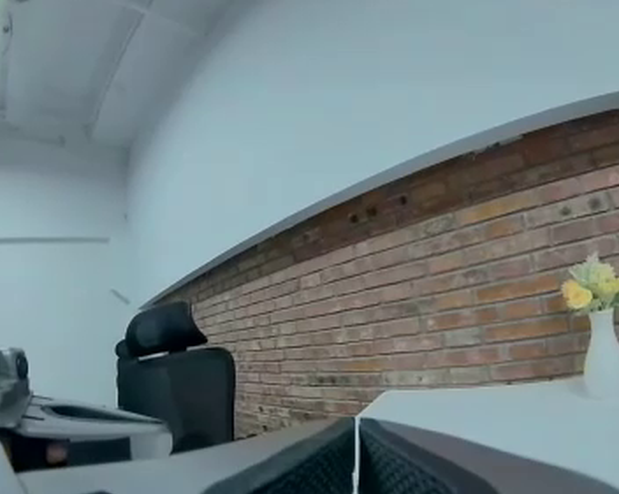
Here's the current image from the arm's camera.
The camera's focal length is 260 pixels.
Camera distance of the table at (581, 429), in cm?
26.4 cm
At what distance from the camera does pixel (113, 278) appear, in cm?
237.9 cm
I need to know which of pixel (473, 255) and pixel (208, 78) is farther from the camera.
pixel (208, 78)
